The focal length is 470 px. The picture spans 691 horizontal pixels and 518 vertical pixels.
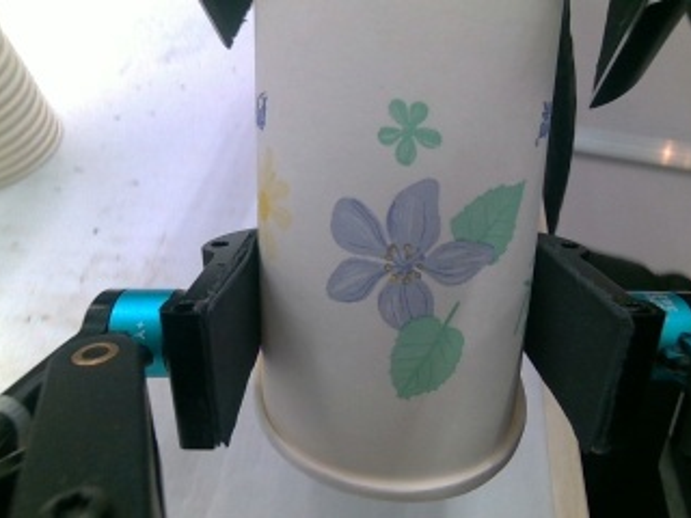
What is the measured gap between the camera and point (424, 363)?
0.074 meters

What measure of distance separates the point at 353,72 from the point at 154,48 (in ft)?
0.959

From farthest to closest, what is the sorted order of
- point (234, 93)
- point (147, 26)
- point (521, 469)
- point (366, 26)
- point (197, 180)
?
point (147, 26)
point (234, 93)
point (197, 180)
point (521, 469)
point (366, 26)

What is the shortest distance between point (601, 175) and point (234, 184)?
3.370 feet

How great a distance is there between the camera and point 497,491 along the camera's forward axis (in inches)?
6.15

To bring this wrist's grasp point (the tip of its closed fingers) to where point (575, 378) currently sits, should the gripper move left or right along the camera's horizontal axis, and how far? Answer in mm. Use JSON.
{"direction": "right", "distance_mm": 28}

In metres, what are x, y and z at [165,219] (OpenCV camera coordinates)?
(-0.086, -0.019, 0.223)

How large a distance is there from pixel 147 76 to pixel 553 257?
11.14 inches

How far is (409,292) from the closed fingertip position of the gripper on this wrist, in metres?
0.044

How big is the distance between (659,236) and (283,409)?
1.075 metres

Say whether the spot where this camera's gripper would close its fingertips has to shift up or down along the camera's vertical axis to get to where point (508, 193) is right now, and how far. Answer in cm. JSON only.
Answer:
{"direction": "up", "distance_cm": 1.7}

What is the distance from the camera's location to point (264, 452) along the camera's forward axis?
163 mm

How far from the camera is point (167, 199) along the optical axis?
9.05 inches

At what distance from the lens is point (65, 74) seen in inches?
11.39

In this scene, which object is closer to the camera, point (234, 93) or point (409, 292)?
point (409, 292)

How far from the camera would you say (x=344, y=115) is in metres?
0.068

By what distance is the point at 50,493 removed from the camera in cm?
4.3

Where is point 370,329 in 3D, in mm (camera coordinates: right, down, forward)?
(4, 11, 72)

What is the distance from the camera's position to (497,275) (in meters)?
0.072

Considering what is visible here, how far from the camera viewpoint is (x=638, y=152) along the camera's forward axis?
1073mm

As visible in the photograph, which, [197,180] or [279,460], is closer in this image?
[279,460]

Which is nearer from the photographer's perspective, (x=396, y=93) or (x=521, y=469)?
(x=396, y=93)

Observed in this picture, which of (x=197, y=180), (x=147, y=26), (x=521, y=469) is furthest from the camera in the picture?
(x=147, y=26)

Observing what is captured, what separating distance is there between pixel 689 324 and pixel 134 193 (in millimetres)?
229

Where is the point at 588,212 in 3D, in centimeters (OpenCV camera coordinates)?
(51.2, -9.8, 98.1)

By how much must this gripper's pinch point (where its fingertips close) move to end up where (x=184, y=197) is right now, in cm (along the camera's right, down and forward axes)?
(-8.9, -3.8, 11.7)
